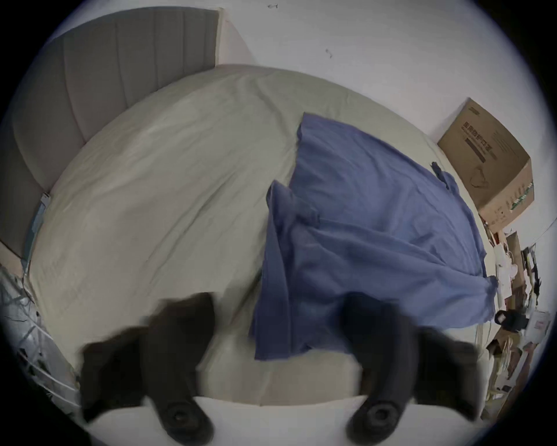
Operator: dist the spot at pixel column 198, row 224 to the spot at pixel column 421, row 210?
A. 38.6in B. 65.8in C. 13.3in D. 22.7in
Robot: C
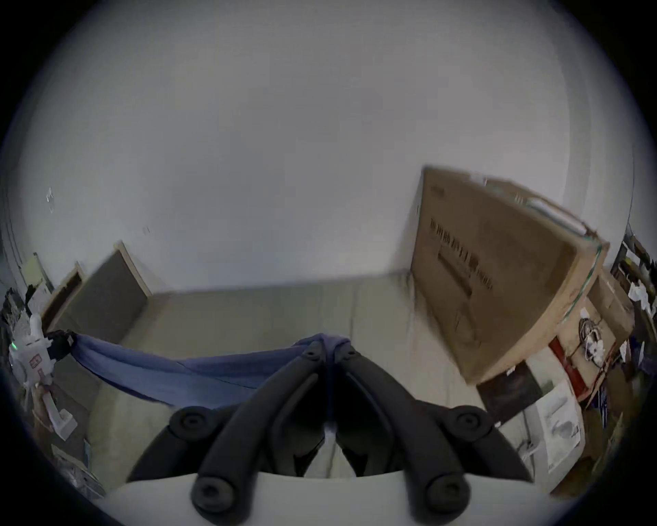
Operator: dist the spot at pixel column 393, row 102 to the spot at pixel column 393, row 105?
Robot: 0.5in.
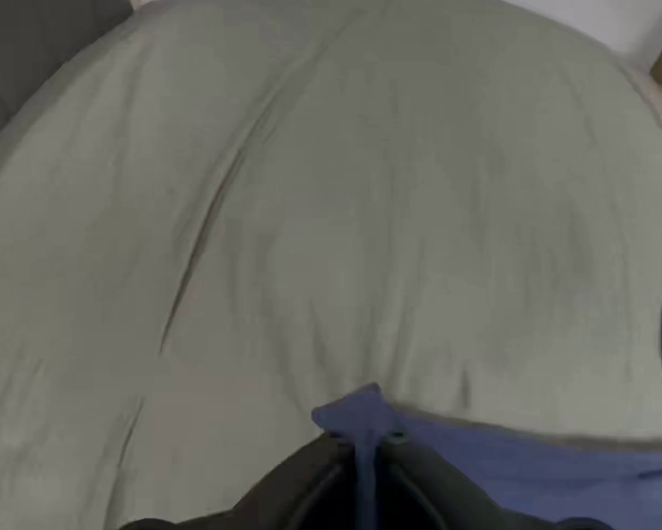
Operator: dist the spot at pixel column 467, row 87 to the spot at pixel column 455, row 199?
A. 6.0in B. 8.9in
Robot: A
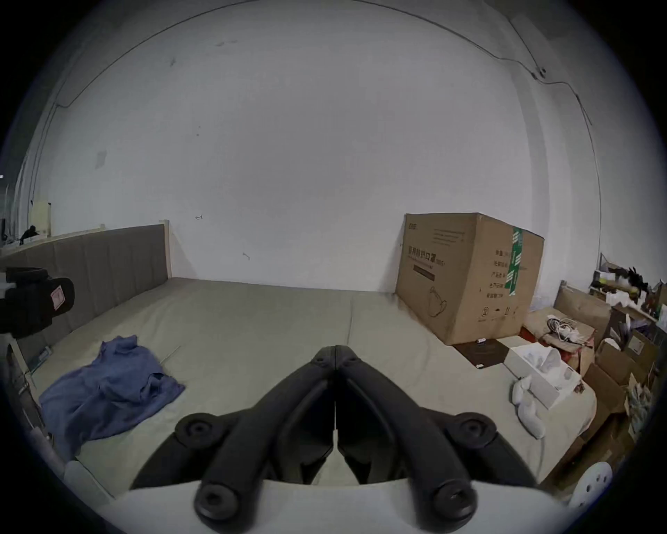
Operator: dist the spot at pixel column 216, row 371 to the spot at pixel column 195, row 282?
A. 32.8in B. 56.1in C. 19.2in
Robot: A
